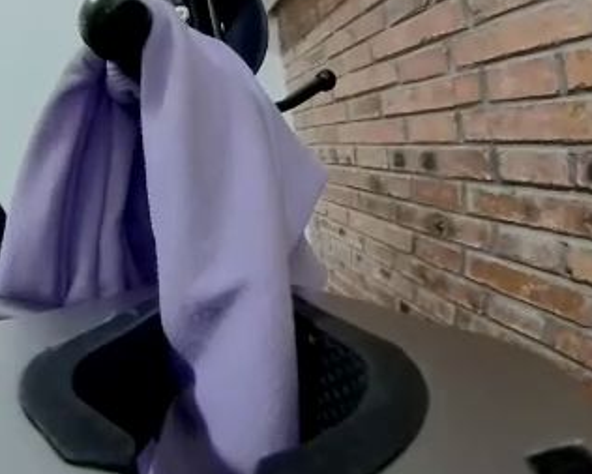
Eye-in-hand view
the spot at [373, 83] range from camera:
56.4 cm
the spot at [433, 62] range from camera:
42.2 cm
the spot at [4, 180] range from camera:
71.1 cm
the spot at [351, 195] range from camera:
78.2 cm
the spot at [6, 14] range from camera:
48.2 cm
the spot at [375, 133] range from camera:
62.0 cm
